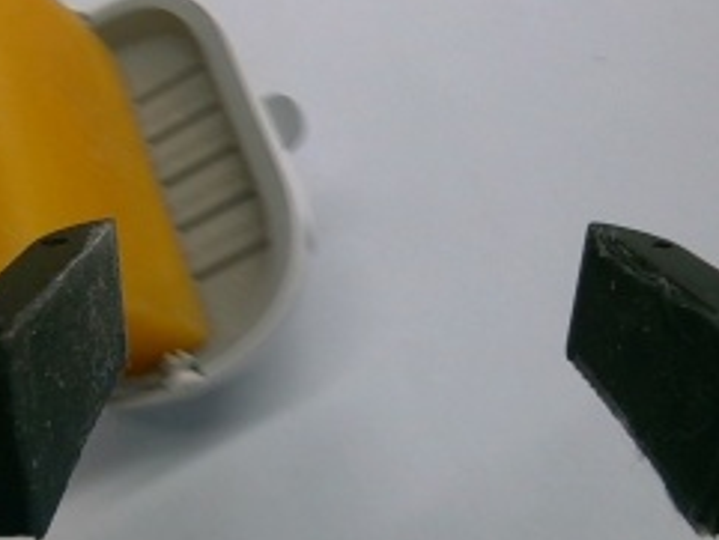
| pixel x=284, y=449 depth | 201 millimetres. |
| the white tray at x=252, y=204 vs the yellow slab at x=16, y=144 farther | The white tray. |
| pixel x=171, y=70 observed depth | 208 millimetres. |
